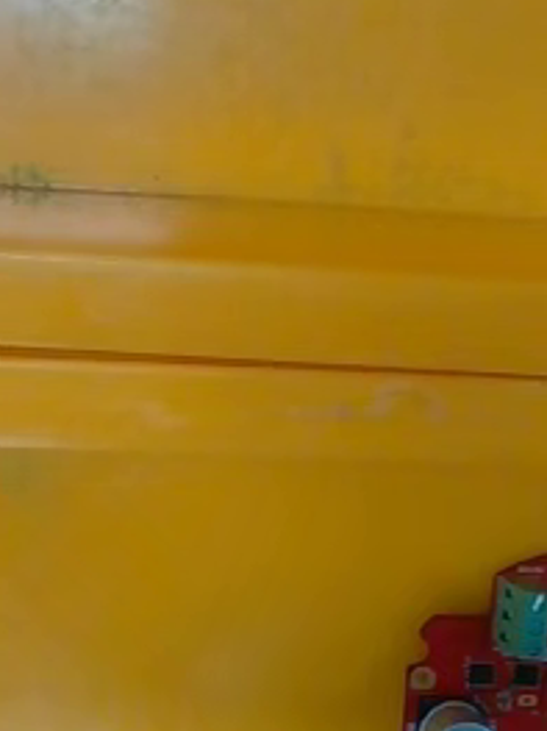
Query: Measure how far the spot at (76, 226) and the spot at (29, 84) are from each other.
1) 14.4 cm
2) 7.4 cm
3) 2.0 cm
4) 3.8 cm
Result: 4
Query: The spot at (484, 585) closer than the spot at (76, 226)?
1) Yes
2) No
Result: 2
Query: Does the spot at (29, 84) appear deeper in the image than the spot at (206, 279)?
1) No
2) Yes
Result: 2
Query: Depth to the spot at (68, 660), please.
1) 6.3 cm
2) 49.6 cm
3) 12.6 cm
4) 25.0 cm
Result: 4
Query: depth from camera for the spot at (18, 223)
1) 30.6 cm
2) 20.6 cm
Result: 2
